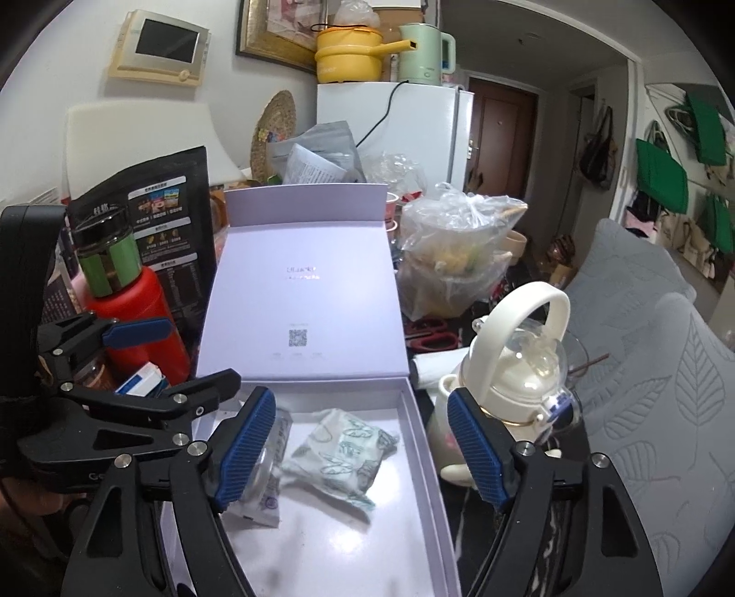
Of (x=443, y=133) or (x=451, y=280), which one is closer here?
(x=451, y=280)

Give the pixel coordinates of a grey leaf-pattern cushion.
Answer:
(665, 367)

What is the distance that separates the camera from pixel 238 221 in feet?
1.172

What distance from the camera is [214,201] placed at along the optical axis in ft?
1.486

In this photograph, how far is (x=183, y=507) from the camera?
0.046 metres

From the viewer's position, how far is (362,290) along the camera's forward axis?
322mm

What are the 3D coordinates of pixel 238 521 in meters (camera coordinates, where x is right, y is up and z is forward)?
(-0.113, -0.191, 0.188)

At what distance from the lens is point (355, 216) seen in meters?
0.374

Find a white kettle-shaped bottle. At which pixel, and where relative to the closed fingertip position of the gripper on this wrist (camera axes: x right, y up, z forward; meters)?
[519,376], offset (0.100, -0.004, 0.030)

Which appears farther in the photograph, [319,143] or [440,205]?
[319,143]

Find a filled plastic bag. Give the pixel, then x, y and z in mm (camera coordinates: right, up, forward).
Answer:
(454, 248), at (125, 88, 362)

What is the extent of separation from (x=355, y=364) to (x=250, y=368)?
10.7 centimetres

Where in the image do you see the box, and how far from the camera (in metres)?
(415, 441), 0.241 metres

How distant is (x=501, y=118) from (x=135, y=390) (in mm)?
3994

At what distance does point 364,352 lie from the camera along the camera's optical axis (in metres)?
0.286

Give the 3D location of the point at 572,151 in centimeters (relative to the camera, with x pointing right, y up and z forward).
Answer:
(207.3, 159.1, 185.8)

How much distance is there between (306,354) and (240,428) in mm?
197

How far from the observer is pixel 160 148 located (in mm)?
359

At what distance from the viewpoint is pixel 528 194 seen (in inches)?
114.44

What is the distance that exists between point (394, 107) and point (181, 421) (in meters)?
0.933

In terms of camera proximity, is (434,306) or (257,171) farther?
(257,171)

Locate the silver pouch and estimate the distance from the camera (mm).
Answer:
[264,498], 196 mm
